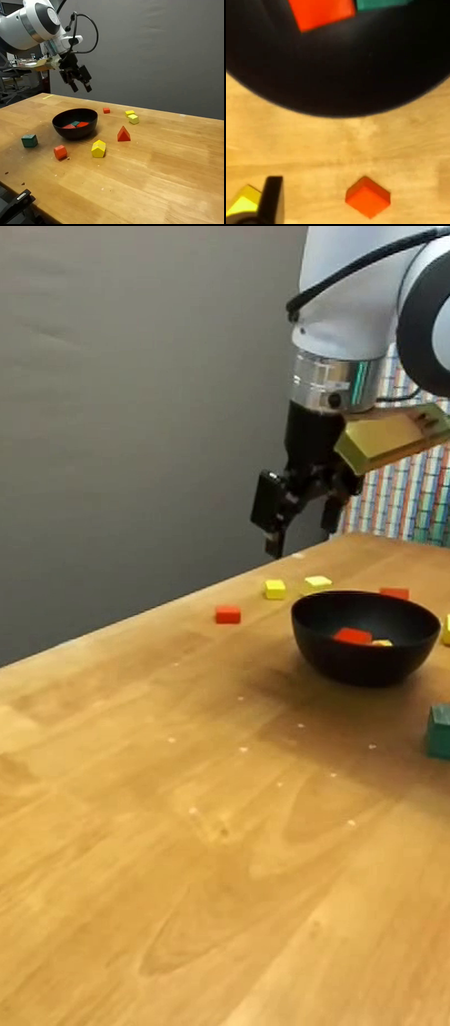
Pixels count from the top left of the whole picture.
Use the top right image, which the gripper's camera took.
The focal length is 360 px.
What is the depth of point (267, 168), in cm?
34.4
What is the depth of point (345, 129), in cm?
30.5
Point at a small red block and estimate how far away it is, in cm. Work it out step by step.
Location: (368, 198)
Edges: (351, 185), (384, 209)
Apparent size = √((384 - 351)² + (209 - 185)²) = 41 px
Real size ≈ 3.8 cm
Depth = focal length × real size / apparent size = 360 × 3.8 / 41 = 33.4 cm
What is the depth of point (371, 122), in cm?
29.7
